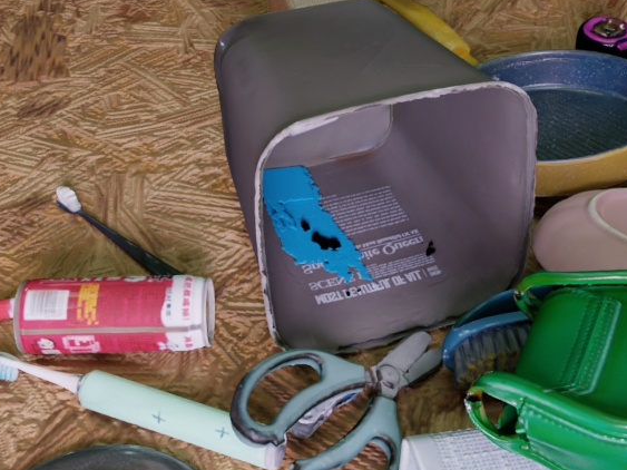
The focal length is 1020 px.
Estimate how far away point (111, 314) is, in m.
0.698
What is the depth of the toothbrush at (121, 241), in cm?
81.2
